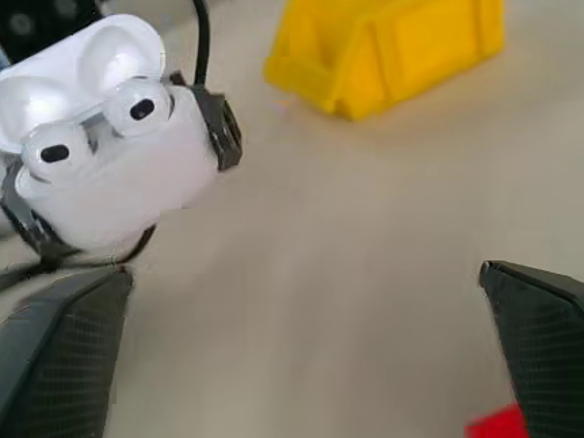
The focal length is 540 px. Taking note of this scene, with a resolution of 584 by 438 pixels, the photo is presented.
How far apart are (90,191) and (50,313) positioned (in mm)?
73

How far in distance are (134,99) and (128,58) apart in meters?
0.016

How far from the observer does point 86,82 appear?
0.148 m

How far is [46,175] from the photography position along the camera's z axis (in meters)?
0.137

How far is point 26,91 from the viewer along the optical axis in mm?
145

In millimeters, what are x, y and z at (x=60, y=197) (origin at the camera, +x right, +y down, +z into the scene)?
(-60, -5, 137)

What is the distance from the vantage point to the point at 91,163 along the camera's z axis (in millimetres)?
140

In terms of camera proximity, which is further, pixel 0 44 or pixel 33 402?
pixel 0 44

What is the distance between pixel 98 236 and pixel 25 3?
0.109m

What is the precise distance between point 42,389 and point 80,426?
13mm

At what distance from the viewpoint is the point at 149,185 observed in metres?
0.143

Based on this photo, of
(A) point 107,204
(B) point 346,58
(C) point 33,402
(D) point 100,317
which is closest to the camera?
(C) point 33,402

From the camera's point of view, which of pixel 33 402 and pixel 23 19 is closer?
pixel 33 402

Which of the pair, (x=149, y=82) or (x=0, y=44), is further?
(x=0, y=44)

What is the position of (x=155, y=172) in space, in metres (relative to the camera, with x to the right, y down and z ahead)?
(-0.036, -0.012, 0.142)

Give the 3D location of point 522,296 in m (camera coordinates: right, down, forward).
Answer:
(0.038, 0.013, 0.089)

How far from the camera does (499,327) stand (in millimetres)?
98

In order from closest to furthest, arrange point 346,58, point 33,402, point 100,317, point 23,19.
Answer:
point 33,402, point 100,317, point 23,19, point 346,58

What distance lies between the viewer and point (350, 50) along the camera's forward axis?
15.16 inches

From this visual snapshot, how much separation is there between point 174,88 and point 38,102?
37 mm

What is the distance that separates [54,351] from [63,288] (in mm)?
16

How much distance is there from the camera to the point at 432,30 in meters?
0.410

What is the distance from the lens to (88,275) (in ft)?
0.292
